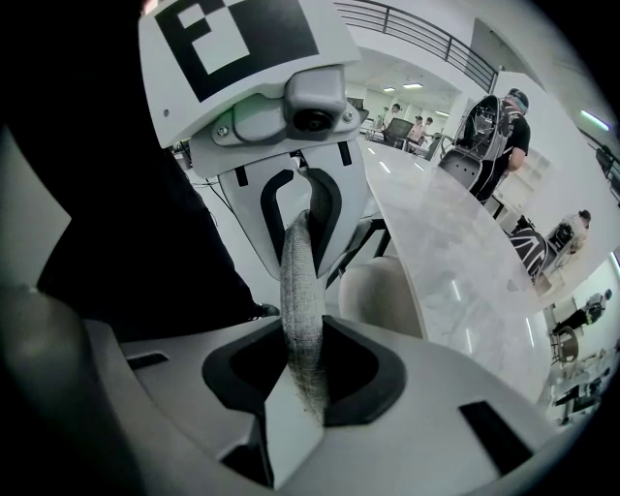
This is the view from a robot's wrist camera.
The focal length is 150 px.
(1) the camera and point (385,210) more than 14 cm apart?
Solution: Yes.
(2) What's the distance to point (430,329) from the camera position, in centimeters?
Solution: The camera is 13.0 cm from point (430,329).
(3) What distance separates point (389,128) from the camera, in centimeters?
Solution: I'd say 208.4 cm.
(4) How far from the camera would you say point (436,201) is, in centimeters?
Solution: Looks like 33.8 cm.
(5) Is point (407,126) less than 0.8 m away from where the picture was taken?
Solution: No.
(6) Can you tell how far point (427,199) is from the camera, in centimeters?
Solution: The camera is 33.3 cm from point (427,199).
